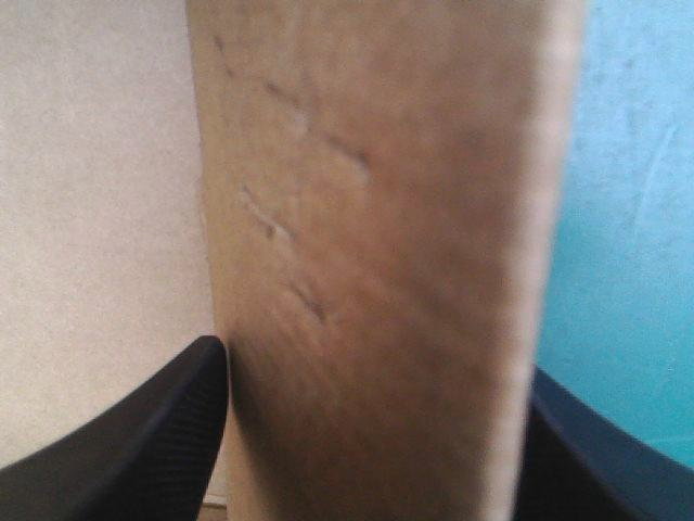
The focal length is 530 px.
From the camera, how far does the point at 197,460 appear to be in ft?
0.338

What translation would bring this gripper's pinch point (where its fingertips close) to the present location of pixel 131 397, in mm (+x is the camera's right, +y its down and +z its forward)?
(-37, -5, -32)

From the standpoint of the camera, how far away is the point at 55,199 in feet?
0.482

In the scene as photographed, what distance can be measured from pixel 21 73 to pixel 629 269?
0.528 ft

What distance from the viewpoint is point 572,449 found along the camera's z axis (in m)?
0.078

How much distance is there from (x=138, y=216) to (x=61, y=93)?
36 mm

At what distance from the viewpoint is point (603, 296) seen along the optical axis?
0.138m

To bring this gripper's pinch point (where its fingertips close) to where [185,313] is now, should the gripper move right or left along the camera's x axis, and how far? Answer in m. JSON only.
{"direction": "left", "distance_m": 0.047}

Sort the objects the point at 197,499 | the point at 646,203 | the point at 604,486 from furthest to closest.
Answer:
the point at 646,203 → the point at 197,499 → the point at 604,486

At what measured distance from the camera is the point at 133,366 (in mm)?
162

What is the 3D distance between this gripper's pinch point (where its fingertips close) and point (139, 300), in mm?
70

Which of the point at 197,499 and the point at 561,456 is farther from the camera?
the point at 197,499

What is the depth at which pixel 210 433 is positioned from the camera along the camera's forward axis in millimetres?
110

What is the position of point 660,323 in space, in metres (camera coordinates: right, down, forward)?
(0.081, 0.023, 0.139)

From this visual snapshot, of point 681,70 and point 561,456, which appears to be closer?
point 561,456

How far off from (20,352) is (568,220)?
163mm

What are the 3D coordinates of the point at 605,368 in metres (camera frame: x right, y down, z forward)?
(0.070, 0.036, 0.145)

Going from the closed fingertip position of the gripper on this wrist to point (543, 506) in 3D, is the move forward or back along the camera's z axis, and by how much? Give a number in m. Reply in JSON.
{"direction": "back", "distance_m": 0.037}

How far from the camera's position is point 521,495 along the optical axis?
9.7cm

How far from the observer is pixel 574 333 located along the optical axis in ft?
0.468

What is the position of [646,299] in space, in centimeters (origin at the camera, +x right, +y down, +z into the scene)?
(7.6, 1.6, 13.7)

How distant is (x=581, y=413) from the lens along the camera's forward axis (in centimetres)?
8.9

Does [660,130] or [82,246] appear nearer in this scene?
[660,130]

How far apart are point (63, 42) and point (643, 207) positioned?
147mm

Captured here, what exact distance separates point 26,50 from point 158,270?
0.211ft

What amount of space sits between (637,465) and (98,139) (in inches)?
5.34

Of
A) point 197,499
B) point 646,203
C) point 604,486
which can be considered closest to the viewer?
point 604,486
